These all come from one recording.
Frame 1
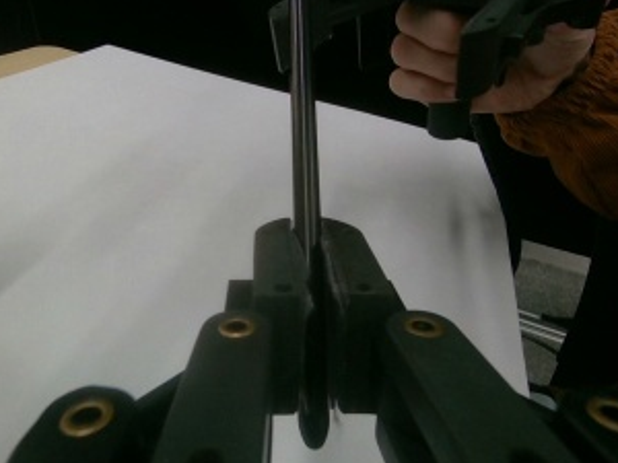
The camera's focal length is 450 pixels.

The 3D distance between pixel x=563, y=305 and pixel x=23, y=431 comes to 155.1 centimetres.
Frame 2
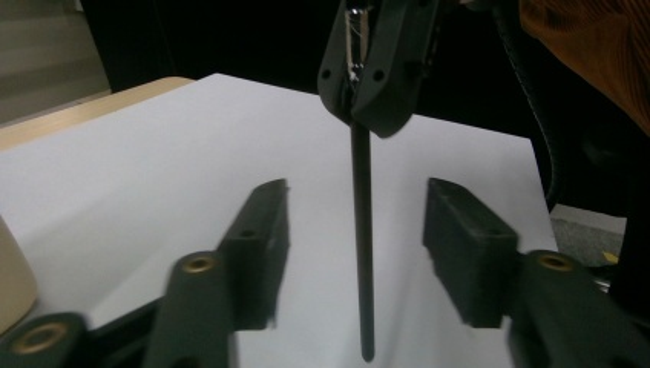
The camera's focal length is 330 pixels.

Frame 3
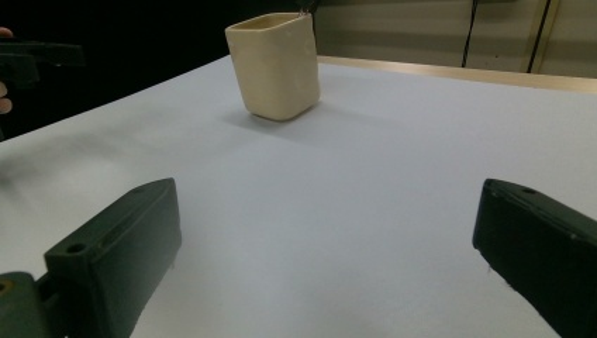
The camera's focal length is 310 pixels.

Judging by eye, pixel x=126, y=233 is 6.7 centimetres from the camera.
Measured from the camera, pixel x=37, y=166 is 38.4 centimetres away.
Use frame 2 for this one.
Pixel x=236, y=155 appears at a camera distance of 34.4 centimetres.
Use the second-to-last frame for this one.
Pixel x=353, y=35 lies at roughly 9.3 centimetres from the camera.
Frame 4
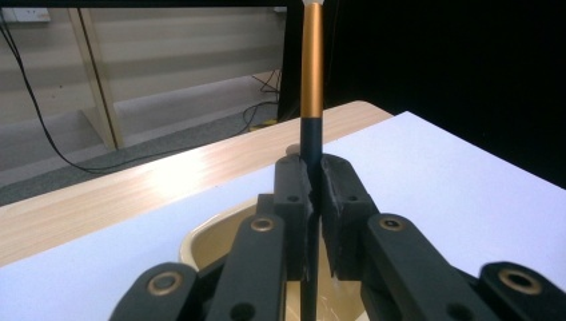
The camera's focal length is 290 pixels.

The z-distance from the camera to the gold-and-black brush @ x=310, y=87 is 10.7 centimetres.
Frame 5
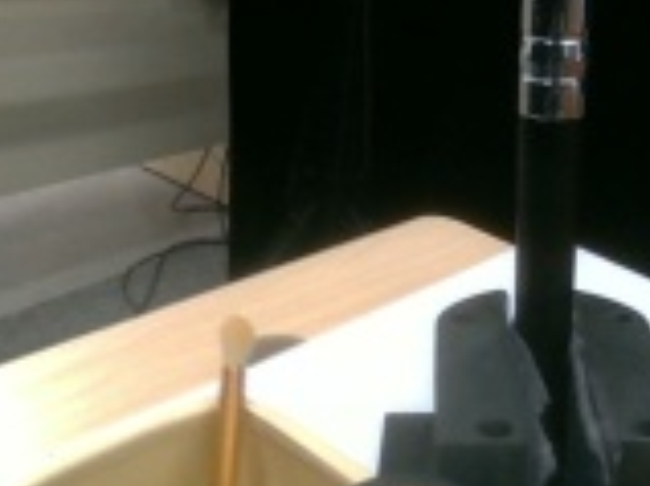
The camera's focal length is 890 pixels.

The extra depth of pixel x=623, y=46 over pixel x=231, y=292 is 53.8 centimetres.
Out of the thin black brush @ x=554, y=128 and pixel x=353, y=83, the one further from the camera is pixel x=353, y=83.
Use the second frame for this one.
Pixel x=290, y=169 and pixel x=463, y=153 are 21.2 centimetres apart.
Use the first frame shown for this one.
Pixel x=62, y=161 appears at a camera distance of 32.0 centimetres.
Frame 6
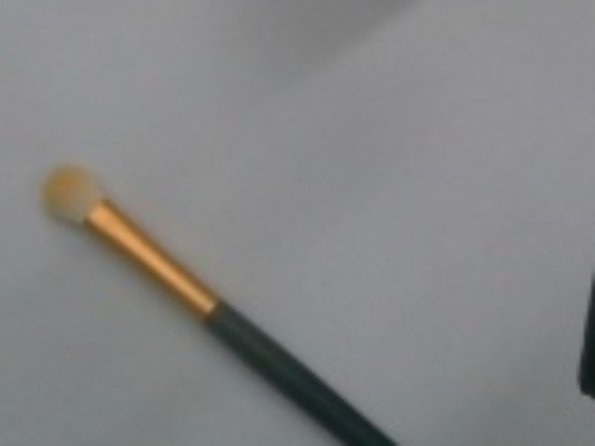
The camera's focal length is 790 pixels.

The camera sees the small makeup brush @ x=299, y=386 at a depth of 17.2 centimetres.
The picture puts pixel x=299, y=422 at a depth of 17.3 centimetres.
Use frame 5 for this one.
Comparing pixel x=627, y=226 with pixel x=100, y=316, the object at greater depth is pixel x=100, y=316.
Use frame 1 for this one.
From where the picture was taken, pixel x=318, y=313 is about 8.6 centimetres away.
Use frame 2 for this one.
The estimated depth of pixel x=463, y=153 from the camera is 39.5 centimetres.
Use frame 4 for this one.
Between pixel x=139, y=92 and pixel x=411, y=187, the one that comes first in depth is pixel x=411, y=187.
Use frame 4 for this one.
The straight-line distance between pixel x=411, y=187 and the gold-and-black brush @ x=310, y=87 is 30.2 centimetres.
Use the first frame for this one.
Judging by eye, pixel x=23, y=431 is 16.4 centimetres from the camera.
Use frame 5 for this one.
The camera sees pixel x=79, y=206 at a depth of 200.2 centimetres.
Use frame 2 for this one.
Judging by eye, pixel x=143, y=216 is 25.5 centimetres from the camera.
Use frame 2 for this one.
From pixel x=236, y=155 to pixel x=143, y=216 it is 11.5 centimetres.
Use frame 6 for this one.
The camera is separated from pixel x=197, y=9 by 20.0 centimetres.
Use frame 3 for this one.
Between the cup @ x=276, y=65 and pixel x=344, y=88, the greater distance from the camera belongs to pixel x=344, y=88.
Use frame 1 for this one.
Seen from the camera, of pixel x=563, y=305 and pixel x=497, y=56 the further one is pixel x=563, y=305.
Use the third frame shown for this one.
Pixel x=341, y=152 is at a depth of 30.2 centimetres.
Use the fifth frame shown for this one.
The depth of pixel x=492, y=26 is 126.1 centimetres.
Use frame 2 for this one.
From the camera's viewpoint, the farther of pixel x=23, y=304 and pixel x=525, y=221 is pixel x=525, y=221.
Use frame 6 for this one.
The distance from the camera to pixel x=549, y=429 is 18.1 centimetres.
